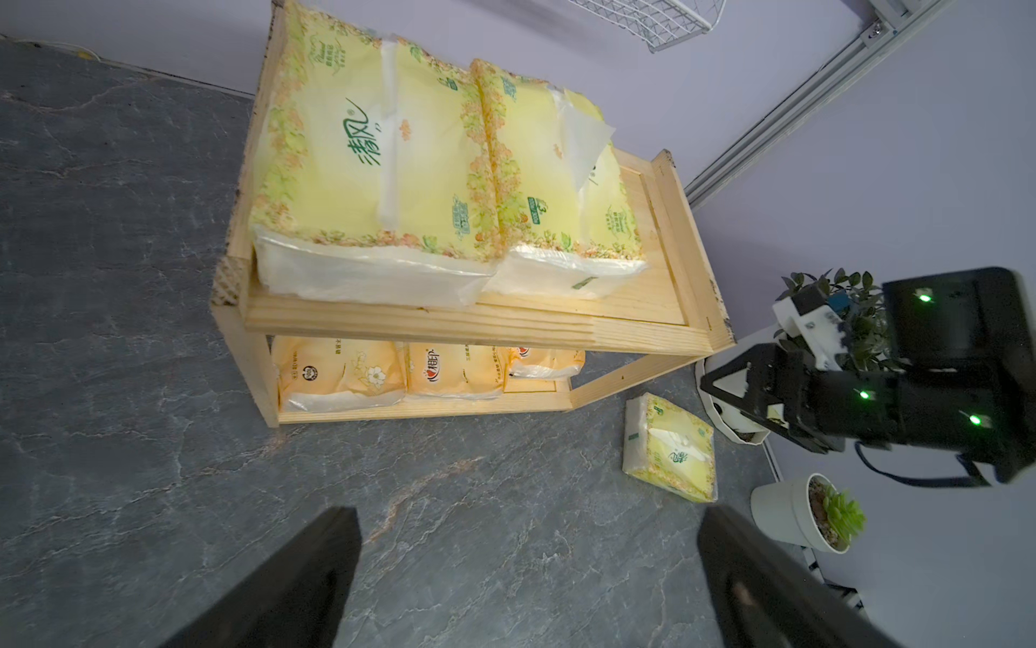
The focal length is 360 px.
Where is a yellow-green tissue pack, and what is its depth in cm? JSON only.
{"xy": [667, 449], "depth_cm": 45.1}
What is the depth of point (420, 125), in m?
0.172
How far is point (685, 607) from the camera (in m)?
0.427
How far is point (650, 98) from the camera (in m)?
0.580
